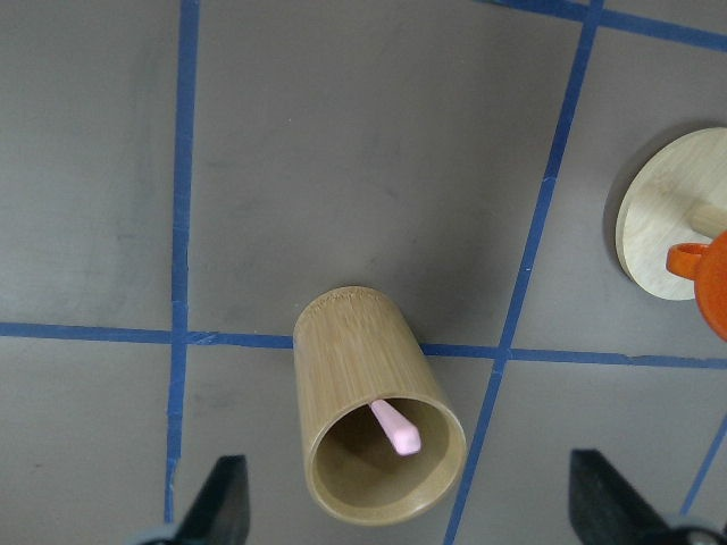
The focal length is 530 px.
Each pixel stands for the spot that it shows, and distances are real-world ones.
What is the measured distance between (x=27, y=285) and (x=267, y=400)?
17.2 cm

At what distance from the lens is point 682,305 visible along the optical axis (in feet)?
1.359

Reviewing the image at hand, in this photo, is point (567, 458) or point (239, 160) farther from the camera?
point (567, 458)

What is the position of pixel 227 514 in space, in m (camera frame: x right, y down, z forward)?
(-0.032, 0.057, 0.124)

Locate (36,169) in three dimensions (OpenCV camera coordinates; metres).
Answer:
(-0.187, -0.060, 0.300)

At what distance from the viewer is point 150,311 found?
34.3 centimetres

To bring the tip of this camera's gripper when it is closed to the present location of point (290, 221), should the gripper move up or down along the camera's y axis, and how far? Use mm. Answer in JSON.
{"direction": "up", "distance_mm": 91}

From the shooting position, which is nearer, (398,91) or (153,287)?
(398,91)

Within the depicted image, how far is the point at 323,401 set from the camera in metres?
0.259

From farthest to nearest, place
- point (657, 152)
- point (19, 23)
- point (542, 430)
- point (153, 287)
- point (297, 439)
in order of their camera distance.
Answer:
point (542, 430), point (297, 439), point (657, 152), point (153, 287), point (19, 23)

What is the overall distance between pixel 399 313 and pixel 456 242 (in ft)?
0.206

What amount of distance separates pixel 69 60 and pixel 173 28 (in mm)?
58

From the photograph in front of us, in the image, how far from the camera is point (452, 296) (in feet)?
1.235

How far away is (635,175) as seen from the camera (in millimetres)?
364

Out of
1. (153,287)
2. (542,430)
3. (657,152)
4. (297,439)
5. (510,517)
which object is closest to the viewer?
(153,287)

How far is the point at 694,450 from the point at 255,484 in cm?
39.4

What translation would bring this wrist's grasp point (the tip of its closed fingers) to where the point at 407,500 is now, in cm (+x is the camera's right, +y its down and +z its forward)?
(1.0, 6.2, 11.8)

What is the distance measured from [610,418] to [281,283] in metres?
0.305

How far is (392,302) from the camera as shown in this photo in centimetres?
36.2

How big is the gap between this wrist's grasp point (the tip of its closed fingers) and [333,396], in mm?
98

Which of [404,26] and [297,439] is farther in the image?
[297,439]

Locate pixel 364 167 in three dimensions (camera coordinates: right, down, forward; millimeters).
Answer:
(-1, -67, 331)

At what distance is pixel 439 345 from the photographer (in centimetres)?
39.0

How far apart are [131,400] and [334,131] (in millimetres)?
230

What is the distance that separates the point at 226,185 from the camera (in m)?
0.321

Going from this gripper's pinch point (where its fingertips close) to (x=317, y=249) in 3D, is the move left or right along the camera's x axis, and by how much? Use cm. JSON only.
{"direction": "left", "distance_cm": 4.3}

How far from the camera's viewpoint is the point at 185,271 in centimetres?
33.7
